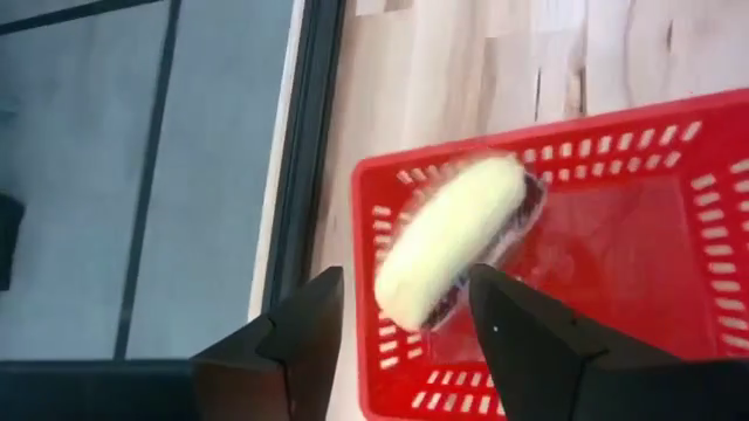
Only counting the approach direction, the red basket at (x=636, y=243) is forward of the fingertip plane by 6.3 centimetres.
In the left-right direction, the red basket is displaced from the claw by 11.0 centimetres to the right.
